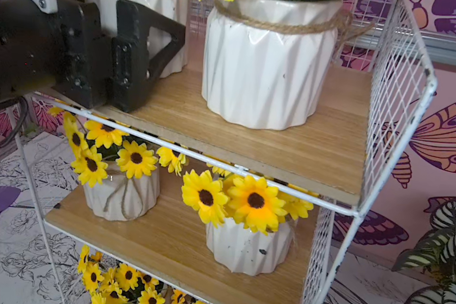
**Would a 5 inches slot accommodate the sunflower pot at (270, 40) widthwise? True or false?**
true

